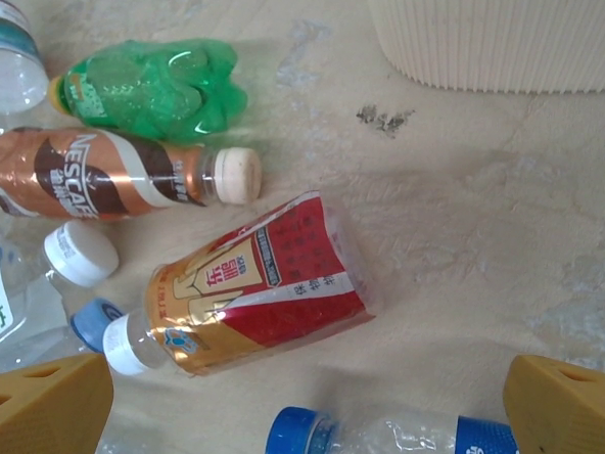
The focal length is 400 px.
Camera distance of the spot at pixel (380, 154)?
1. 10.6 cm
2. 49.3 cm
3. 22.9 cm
3.
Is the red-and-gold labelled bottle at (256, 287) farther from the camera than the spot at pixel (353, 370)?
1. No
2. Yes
1.
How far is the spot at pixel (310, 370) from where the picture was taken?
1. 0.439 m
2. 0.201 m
2.
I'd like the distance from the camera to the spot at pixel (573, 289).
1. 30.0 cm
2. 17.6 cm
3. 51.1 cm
2.
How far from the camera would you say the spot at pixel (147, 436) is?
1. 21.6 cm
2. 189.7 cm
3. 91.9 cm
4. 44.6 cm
1.
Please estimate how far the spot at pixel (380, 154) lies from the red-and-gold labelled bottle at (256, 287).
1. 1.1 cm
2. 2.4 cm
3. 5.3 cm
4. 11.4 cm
4.
